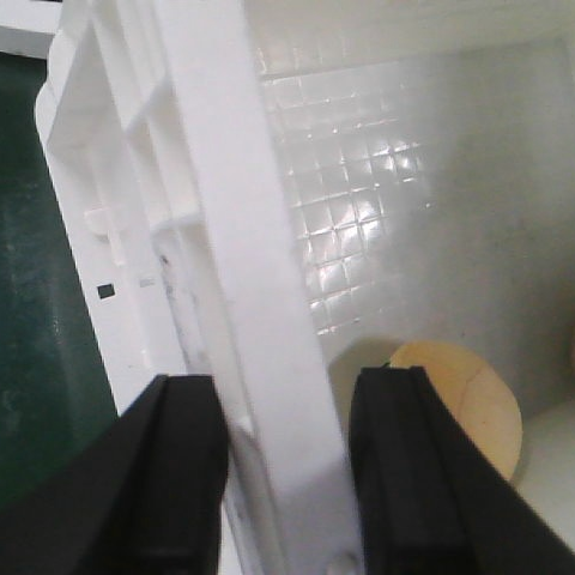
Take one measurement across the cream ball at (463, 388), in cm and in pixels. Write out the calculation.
Actual size ≈ 8.1 cm
Endpoints: (415, 341), (522, 446)
Apparent size = √((522 - 415)² + (446 - 341)²) = 150 px
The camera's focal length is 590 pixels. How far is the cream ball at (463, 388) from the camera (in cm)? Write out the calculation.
Distance = focal length · actual size / apparent size = 590 · 8.1 / 150 = 31.9 cm
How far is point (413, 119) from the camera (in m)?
0.391
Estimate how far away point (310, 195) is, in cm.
35.9
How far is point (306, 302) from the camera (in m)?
0.093
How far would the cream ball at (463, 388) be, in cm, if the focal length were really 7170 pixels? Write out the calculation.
Distance = focal length · actual size / apparent size = 7170 · 8.1 / 150 = 387.2 cm
